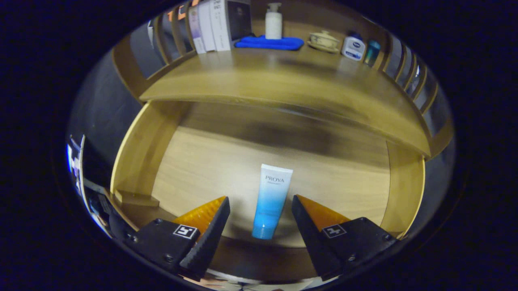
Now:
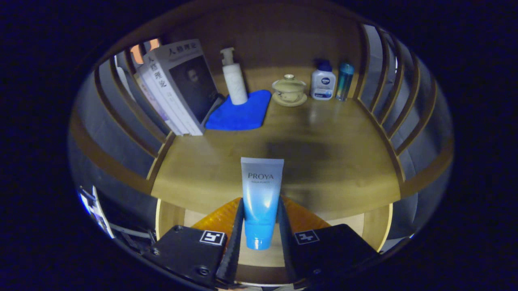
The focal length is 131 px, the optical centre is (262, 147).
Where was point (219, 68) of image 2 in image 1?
[261, 15]
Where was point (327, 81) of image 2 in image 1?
[358, 45]
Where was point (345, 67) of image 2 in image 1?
[374, 43]
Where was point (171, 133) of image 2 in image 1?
[194, 51]
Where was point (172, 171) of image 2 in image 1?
[180, 73]
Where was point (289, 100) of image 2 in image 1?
[323, 44]
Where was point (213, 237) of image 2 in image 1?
on the gripper
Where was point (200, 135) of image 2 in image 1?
[227, 50]
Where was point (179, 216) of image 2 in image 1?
[159, 139]
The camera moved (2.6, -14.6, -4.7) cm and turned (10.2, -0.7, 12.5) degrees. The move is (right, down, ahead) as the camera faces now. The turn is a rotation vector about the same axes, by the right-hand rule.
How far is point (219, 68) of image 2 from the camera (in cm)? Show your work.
Match in image 1: (261, 15)
Lens distortion: too large to triangulate
Estimated depth ≈ 27.2 cm
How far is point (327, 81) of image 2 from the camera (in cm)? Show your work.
Match in image 1: (358, 45)
Lens distortion: too large to triangulate
Estimated depth ≈ 24.4 cm
